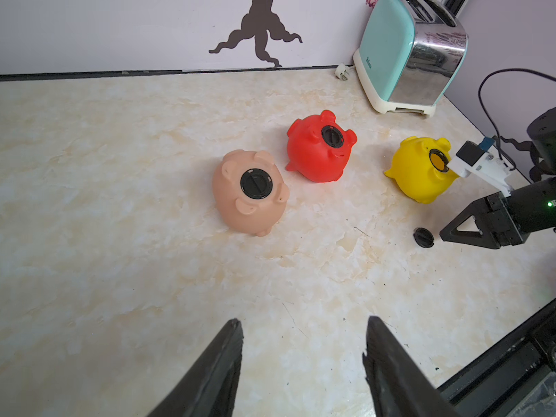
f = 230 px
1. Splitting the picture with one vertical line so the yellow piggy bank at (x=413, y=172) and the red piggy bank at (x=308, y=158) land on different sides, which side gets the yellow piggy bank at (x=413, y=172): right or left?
right
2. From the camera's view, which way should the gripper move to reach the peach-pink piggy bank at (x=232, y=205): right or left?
left
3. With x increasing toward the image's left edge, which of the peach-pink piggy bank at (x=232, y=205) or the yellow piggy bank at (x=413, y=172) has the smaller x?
the yellow piggy bank
